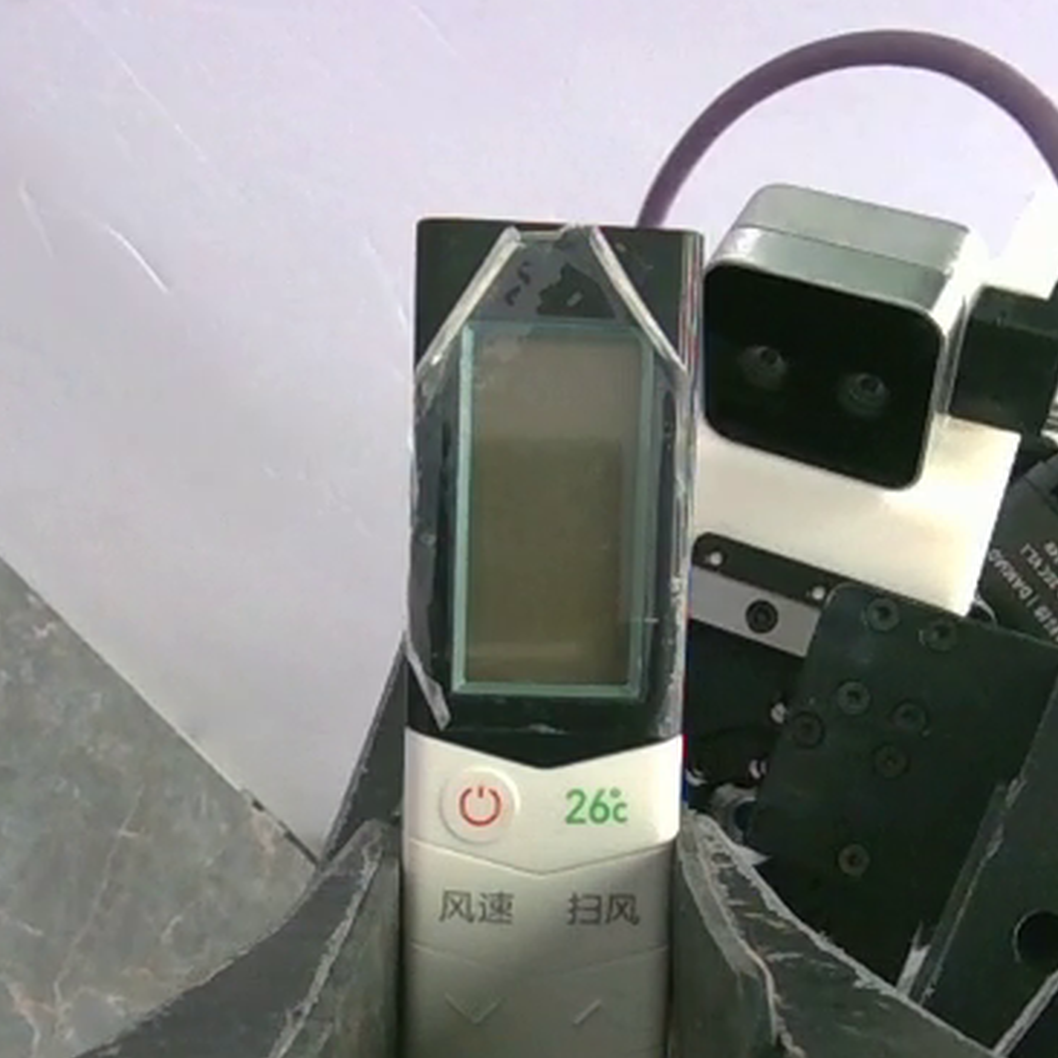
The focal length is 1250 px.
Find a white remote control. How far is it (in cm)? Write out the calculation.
Position in the image: (559, 304)
Endpoints: (407, 799), (681, 807)
Size in pixels = sqrt((681 - 407)^2 + (807 - 799)^2) = 274 px
Real size ≈ 2.8 cm
Distance from the camera = focal length * real size / size in pixels = 1250 * 2.8 / 274 = 12.8 cm
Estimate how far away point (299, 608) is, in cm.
79.3
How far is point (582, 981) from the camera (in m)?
0.127
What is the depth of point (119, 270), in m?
0.728
